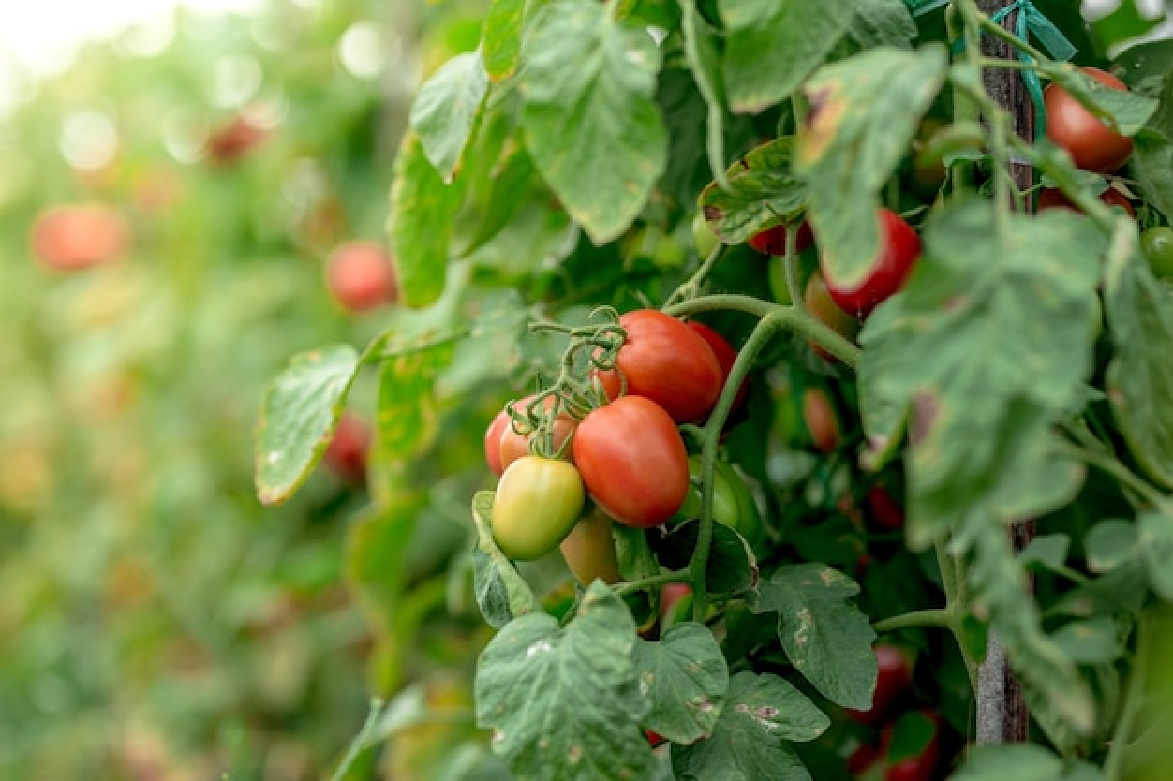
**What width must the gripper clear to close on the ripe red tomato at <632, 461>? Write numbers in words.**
Five centimetres

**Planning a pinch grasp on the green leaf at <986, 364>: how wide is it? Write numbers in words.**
Eight centimetres

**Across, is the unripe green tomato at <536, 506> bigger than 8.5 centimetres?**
No

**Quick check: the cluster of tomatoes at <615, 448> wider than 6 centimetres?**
Yes

